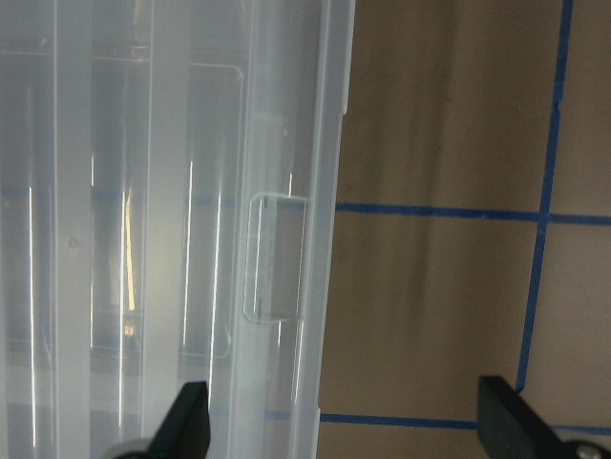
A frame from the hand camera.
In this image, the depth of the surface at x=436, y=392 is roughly 0.497 m.
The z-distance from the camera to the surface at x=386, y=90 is 0.448 m.
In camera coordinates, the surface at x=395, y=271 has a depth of 0.477 m.
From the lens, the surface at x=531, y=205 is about 0.463 m away.
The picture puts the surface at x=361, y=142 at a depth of 0.457 m.
